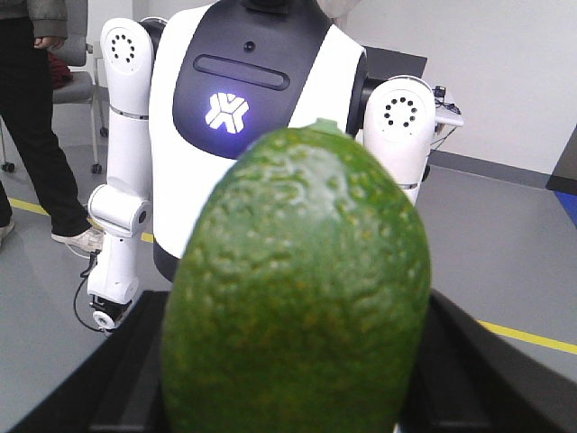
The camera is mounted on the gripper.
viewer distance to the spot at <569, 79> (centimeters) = 301.4
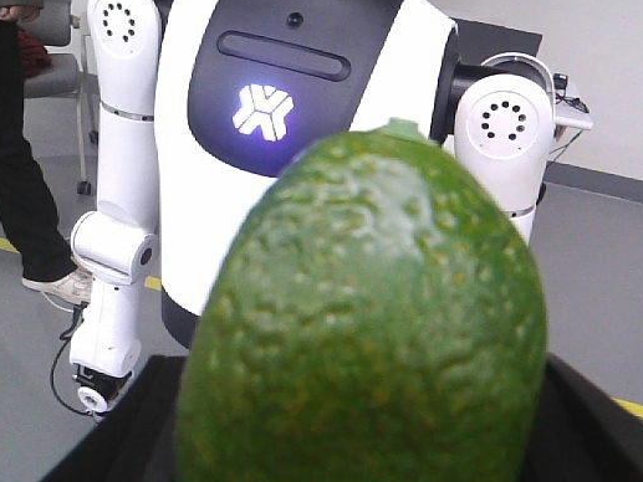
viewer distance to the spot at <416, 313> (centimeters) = 8.2
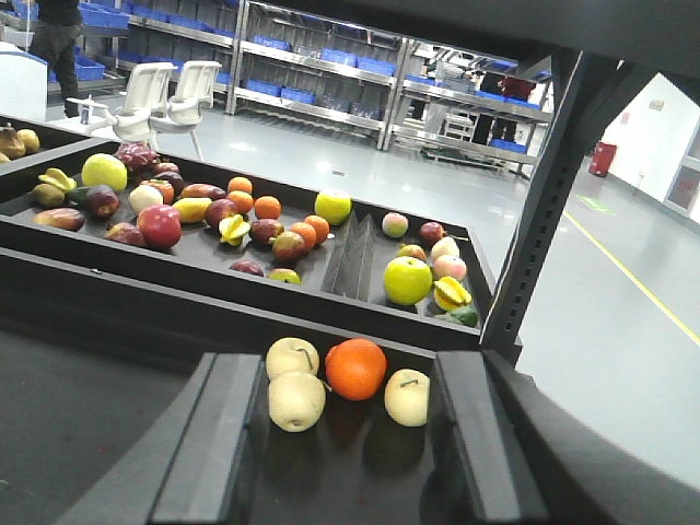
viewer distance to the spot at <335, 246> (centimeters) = 145.2
